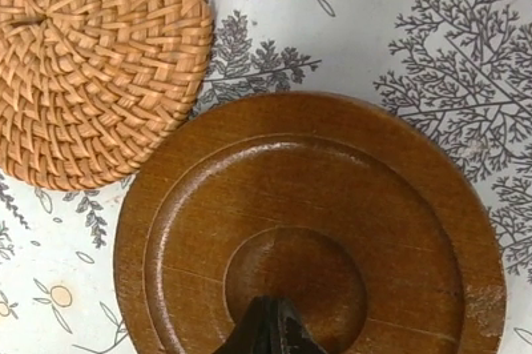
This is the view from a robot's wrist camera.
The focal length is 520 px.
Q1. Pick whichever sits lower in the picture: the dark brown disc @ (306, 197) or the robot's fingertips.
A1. the robot's fingertips

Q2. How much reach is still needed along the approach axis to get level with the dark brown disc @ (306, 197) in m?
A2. 0.014m

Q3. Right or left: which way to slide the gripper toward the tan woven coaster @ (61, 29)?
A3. left

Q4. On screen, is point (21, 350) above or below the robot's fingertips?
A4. below

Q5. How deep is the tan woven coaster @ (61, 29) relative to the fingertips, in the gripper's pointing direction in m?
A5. 0.057m

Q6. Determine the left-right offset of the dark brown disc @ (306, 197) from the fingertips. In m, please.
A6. 0.009m to the right

